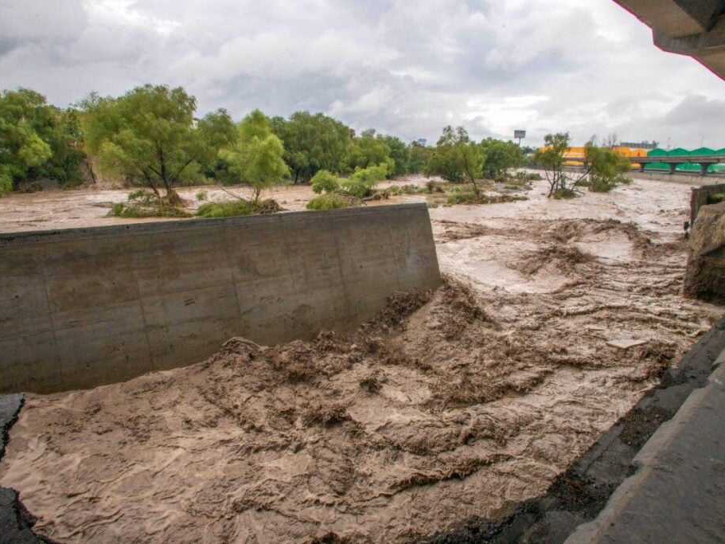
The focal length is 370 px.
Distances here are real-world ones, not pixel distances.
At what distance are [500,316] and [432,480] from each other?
18.2ft

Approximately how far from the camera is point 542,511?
3.60 meters

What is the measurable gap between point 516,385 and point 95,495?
19.5 feet

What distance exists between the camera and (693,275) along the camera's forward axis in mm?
9381

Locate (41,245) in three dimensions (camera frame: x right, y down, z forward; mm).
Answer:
(-4764, -393, 5766)

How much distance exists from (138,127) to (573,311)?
31.1 m

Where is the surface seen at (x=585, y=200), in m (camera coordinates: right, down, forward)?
(22.70, -7.28, 36.56)

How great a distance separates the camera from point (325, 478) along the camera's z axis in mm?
4504

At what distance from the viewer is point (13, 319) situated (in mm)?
5562

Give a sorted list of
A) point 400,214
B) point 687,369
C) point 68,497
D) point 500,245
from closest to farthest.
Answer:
point 68,497 → point 687,369 → point 400,214 → point 500,245

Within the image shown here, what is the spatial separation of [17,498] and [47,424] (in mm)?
1220

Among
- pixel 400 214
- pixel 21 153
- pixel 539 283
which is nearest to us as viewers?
pixel 400 214

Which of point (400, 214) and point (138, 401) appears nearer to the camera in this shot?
point (138, 401)

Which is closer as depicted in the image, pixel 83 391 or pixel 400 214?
pixel 83 391

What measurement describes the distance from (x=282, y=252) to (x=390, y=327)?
2940 mm

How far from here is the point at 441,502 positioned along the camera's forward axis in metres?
4.13

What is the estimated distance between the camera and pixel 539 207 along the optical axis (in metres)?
31.7

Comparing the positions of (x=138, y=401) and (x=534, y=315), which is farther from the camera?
(x=534, y=315)

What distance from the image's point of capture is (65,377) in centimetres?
579

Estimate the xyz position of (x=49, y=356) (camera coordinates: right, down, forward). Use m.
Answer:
(-4.60, 1.25, 5.71)

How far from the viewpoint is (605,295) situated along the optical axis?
10275 mm

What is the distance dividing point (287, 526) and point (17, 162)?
158ft

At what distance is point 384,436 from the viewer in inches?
202
